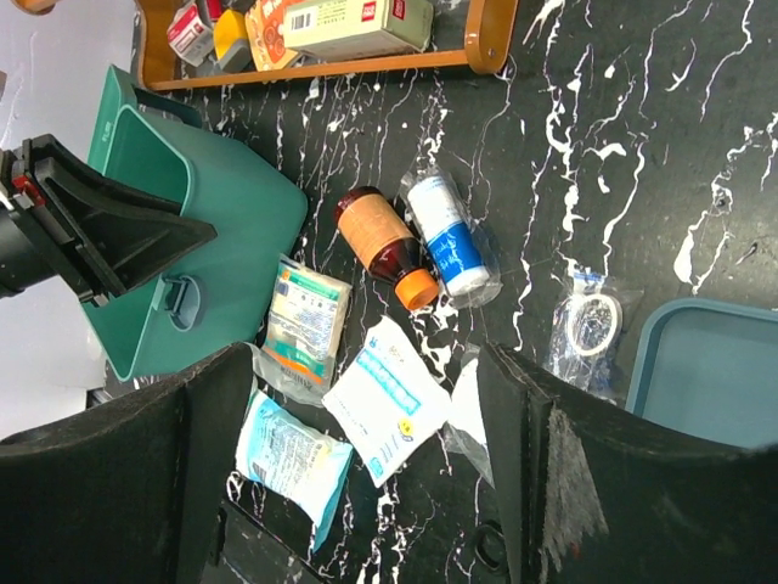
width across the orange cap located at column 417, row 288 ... 3 centimeters
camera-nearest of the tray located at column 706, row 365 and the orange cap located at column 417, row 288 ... the tray
